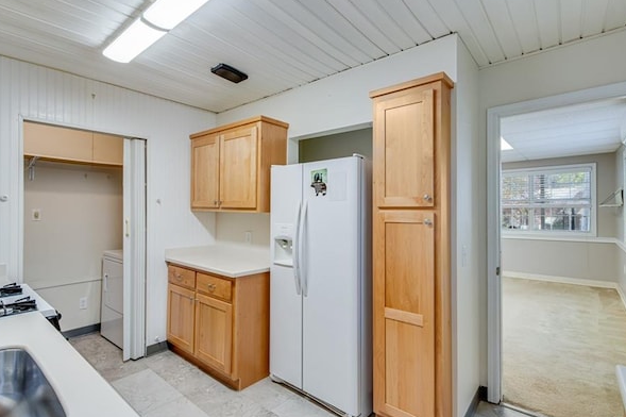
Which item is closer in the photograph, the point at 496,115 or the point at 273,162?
the point at 496,115

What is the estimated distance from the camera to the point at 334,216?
88.4 inches

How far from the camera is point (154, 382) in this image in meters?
2.69

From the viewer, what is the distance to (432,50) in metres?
2.11

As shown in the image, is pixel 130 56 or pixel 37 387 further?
pixel 130 56

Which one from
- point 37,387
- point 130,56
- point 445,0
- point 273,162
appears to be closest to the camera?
point 37,387

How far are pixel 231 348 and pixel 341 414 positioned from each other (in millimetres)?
931

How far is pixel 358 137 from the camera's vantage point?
3163 mm

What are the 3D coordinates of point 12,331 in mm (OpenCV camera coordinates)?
(-1283, 523, 1449)

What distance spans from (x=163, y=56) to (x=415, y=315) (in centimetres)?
241

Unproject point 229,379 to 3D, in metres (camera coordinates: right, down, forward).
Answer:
(-0.65, 1.32, 2.60)

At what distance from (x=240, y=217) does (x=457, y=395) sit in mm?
2432

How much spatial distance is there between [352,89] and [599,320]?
4311 mm

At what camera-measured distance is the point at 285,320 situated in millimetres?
2546

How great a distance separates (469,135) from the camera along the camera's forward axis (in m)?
2.24

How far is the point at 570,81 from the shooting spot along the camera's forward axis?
211 centimetres

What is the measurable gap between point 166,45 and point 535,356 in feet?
13.3

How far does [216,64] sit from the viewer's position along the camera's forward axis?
248 centimetres

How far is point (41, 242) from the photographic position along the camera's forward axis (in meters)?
3.44

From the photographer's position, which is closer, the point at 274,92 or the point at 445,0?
the point at 445,0

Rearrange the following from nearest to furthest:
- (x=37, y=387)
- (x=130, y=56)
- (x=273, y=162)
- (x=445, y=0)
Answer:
(x=37, y=387)
(x=445, y=0)
(x=130, y=56)
(x=273, y=162)

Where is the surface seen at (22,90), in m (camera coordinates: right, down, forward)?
(-2.13, -0.86, 2.47)

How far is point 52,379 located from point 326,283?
1.54 metres
